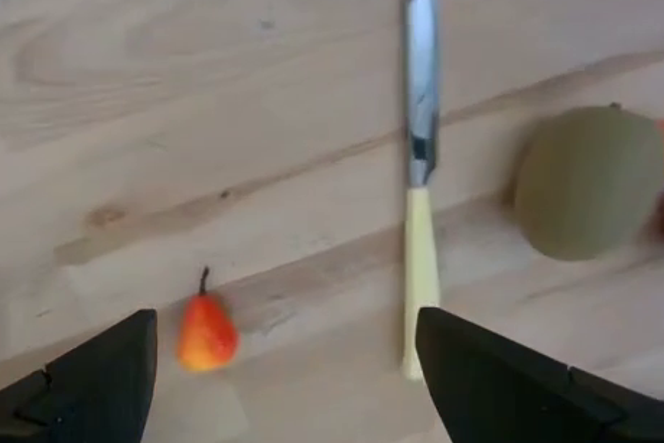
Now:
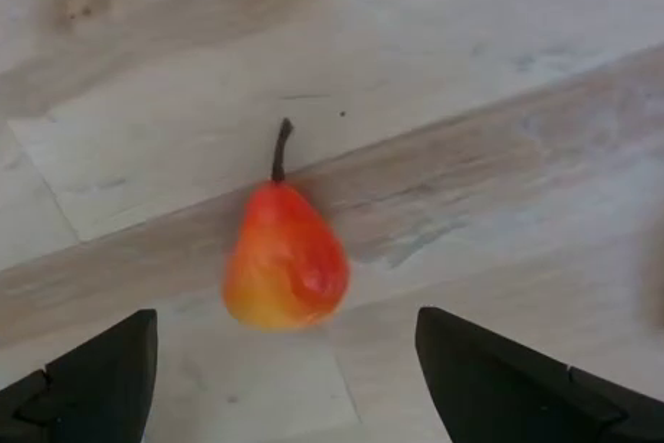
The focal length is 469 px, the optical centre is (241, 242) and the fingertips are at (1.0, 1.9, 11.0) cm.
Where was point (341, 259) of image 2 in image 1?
[234, 332]
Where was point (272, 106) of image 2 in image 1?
[199, 260]
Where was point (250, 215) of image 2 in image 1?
[189, 312]
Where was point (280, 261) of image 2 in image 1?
[205, 335]
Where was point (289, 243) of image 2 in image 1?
[209, 325]
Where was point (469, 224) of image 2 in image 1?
[300, 313]
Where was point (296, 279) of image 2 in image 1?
[212, 344]
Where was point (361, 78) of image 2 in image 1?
[241, 248]
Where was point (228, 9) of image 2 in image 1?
[180, 219]
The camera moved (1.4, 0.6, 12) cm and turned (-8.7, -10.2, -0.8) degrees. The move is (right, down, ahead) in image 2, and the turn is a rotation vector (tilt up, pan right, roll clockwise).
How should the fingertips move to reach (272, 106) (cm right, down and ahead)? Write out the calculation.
Match in image 1: (199, 260)
Lens distortion: small
Without the rotation = (199, 260) rotated by (8.7, 10.2, 0.8) degrees = (283, 188)
Disparity in y = 188 - 106 = 82 px
Pixels from centre = 188 - 242 = -54 px
Depth = (focal length * move down - pixels from centre * move ahead) / disparity = (469 * 0.6 - (-54) * 12) / 82 = (281.4 - (-648)) / 82 = 929.4 / 82 = 11.3 cm
Right of the camera = (x - centre x) * depth / focal length = (272 - 241) * 11.3 / 469 = 0.7 cm
Down from the camera = (y - centre y) * depth / focal length = (106 - 242) * 11.3 / 469 = -3.3 cm
From the fingertips = (right, down, depth) - fingertips = (0.7, -3.3, 11.3) - (1.0, 1.9, 11.0) = (-0.3, -5.2, 0.3) cm
Between the fingers? no
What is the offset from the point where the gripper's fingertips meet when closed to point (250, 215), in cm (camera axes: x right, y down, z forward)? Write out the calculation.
Match in image 1: (189, 312)
Lens distortion: small
Without the rotation = (189, 312) rotated by (8.7, 10.2, 0.8) degrees = (273, 240)
Disparity in y = 240 - 215 = 25 px
Pixels from centre = 240 - 242 = -2 px
Depth = (focal length * move down - pixels from centre * move ahead) / disparity = (469 * 0.6 - (-2) * 12) / 25 = (281.4 - (-24)) / 25 = 305.4 / 25 = 12.2 cm
Right of the camera = (x - centre x) * depth / focal length = (250 - 241) * 12.2 / 469 = 0.2 cm
Down from the camera = (y - centre y) * depth / focal length = (215 - 242) * 12.2 / 469 = -0.7 cm
From the fingertips = (right, down, depth) - fingertips = (0.2, -0.7, 12.2) - (1.0, 1.9, 11.0) = (-0.8, -2.6, 1.2) cm
Between the fingers? no
